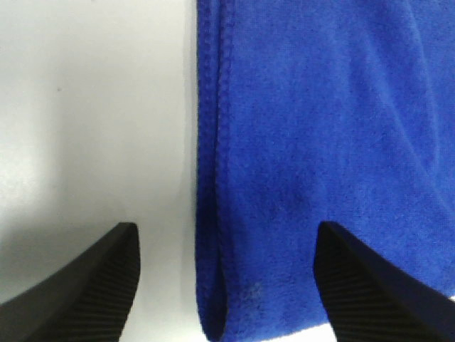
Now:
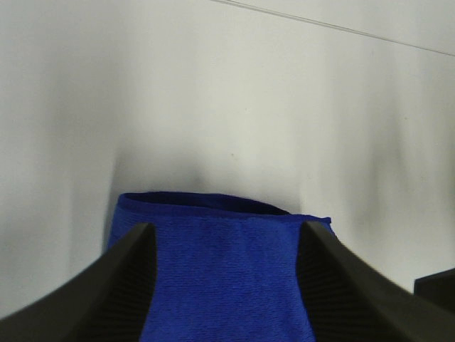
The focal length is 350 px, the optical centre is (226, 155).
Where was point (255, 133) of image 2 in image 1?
out of view
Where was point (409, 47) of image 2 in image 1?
out of view
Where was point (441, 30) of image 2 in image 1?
out of view
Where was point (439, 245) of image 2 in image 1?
out of view
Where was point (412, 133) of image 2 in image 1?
out of view
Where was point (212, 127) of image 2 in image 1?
out of view
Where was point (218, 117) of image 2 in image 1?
out of view
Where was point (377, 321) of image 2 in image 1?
on the gripper
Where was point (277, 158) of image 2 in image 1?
out of view
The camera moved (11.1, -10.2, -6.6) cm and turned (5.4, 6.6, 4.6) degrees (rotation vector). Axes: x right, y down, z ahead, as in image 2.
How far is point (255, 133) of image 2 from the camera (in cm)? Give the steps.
Same point in image 1: out of view, so can't triangulate
Depth ≈ 29.3 cm
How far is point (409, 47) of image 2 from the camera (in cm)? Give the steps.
Same point in image 1: out of view, so can't triangulate
Depth ≈ 40.2 cm
